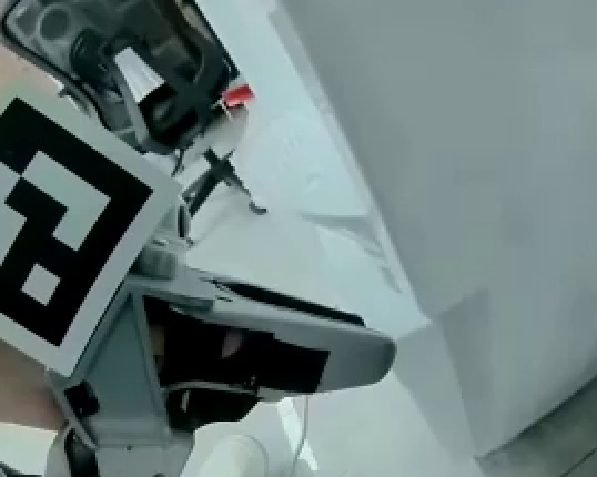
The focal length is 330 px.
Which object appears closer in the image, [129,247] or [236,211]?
[129,247]

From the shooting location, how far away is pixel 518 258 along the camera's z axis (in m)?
0.161

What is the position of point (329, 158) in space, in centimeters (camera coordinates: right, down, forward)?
(1.9, -5.2, 21.9)

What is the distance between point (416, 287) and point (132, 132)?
47.05 inches

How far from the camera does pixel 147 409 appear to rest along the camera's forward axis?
0.302 ft

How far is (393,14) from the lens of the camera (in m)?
0.093

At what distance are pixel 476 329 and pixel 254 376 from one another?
14.5 cm

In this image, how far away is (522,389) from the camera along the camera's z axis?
0.874 feet

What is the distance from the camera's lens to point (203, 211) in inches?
64.26

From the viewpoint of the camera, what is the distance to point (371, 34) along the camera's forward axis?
9.4 cm

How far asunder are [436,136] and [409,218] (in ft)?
0.108

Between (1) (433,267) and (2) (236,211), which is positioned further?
(2) (236,211)

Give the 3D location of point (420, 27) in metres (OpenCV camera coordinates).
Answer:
(0.035, -0.068, 0.096)

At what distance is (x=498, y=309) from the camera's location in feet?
0.589

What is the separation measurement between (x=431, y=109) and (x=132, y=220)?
100 mm

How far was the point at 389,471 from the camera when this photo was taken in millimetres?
432

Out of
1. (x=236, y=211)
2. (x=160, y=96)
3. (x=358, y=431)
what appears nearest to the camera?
(x=358, y=431)

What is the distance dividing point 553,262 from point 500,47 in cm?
13.9

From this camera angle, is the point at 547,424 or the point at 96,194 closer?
the point at 96,194

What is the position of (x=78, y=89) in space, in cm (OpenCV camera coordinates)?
(-73.0, -51.7, 103.8)

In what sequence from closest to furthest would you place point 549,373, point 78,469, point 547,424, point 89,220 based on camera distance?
1. point 89,220
2. point 78,469
3. point 549,373
4. point 547,424

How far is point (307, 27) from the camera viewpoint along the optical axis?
0.090 meters

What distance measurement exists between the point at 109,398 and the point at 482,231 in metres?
0.163
